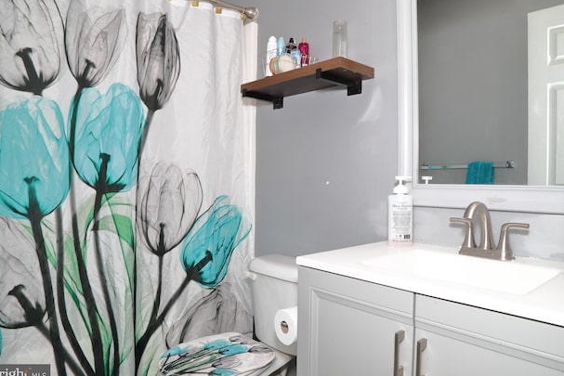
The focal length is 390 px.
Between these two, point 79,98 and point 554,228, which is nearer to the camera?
point 554,228

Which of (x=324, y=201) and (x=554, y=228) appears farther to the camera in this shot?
(x=324, y=201)

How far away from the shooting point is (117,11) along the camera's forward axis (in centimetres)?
153

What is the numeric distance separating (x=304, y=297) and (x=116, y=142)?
97 cm

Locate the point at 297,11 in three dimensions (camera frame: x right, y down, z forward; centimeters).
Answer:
(7, -78, 171)

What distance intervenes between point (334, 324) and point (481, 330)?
368 mm

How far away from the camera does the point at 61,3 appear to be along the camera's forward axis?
1.42 metres

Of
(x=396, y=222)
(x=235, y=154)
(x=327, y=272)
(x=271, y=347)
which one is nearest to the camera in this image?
(x=327, y=272)

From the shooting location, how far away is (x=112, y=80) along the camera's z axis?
152 centimetres

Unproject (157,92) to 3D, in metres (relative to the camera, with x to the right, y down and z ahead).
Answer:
(-0.52, -0.40, 1.63)

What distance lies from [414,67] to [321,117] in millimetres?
439

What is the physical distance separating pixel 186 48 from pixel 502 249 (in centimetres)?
144

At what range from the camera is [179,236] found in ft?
5.59

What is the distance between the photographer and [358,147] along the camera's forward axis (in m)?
1.49

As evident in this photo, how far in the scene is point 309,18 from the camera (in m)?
1.66

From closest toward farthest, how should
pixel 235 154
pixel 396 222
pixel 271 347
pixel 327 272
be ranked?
1. pixel 327 272
2. pixel 396 222
3. pixel 271 347
4. pixel 235 154

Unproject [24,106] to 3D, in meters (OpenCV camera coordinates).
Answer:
(-0.91, -0.29, 1.37)

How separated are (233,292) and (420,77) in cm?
127

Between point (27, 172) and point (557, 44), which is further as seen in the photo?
point (27, 172)

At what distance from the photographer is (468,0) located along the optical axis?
1.23 meters

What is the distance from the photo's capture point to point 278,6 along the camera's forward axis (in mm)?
1809

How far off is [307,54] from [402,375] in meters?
1.23

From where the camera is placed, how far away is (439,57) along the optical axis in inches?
50.5
